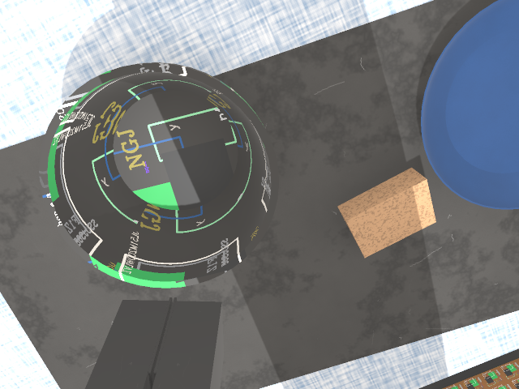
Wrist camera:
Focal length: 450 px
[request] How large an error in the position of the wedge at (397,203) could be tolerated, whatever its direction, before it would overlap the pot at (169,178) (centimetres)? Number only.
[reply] 6.7
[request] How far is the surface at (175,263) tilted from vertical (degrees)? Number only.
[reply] 8
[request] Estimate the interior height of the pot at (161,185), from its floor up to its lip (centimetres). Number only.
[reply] 7.3
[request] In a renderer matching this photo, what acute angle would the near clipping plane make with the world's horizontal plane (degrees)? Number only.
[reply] 20
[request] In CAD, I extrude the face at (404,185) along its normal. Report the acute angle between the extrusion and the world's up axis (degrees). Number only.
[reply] 89
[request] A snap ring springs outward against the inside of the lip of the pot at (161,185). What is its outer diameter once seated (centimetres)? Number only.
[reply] 12.5
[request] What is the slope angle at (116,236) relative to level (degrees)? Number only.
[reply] 78
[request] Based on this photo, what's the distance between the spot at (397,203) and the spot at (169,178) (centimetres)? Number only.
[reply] 16.7
